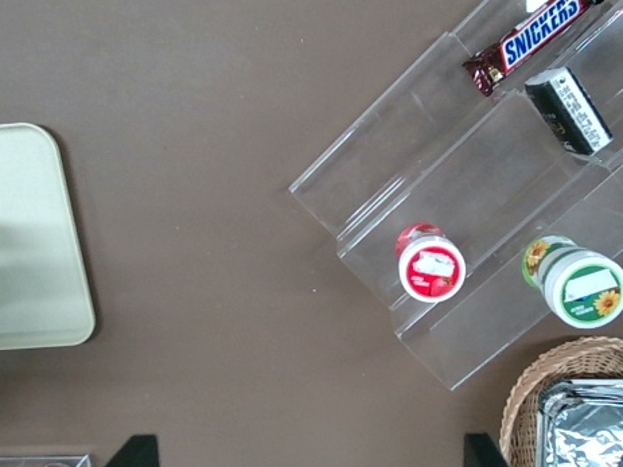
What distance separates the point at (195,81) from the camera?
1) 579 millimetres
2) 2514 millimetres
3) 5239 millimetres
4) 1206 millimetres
1
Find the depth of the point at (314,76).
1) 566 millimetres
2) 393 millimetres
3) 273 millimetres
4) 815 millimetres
1
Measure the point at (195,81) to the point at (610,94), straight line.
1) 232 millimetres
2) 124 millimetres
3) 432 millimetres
3
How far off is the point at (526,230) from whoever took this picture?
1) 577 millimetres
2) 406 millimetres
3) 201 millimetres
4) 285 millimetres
1
